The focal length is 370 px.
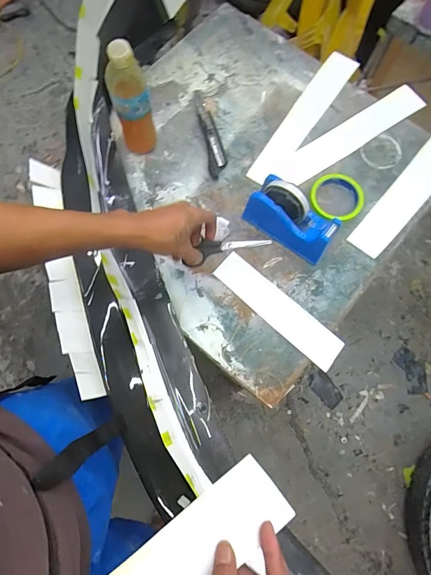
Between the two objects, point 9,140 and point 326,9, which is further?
point 9,140

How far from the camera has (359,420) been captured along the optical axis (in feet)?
4.27

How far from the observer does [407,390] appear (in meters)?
1.33

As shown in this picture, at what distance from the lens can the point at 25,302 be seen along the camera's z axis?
140.3 centimetres

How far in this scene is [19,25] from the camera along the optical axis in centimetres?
182.5

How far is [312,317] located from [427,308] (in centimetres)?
101.5

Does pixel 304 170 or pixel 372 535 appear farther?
pixel 372 535

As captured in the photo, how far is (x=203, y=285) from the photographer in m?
0.65

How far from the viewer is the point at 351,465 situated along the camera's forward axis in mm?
1262

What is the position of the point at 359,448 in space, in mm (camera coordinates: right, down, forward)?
(494, 553, 1278)

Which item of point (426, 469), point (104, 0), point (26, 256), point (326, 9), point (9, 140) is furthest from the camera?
point (9, 140)

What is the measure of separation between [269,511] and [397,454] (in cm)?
116.6

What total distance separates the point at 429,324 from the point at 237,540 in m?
1.33

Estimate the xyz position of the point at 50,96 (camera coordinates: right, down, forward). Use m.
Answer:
(-0.725, -0.842, 1.642)

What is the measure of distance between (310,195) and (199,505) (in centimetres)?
54.8

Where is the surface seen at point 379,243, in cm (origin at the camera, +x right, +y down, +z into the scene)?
(29.9, -8.1, 67.9)

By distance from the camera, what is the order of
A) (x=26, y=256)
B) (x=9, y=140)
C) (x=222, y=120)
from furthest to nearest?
(x=9, y=140) → (x=222, y=120) → (x=26, y=256)

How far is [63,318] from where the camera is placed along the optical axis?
1.897ft

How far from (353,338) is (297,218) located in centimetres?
89.0

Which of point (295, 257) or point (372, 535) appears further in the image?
point (372, 535)

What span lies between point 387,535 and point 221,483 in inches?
46.63

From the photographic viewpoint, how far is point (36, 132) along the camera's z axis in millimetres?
1638

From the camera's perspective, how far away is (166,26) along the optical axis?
77.9 centimetres
